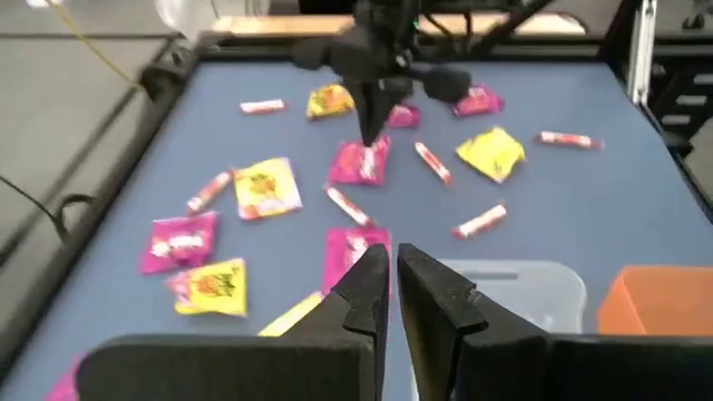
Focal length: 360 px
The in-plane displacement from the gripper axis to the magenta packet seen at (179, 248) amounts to 214 mm left and 131 mm down.
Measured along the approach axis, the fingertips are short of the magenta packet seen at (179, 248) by 268 mm.
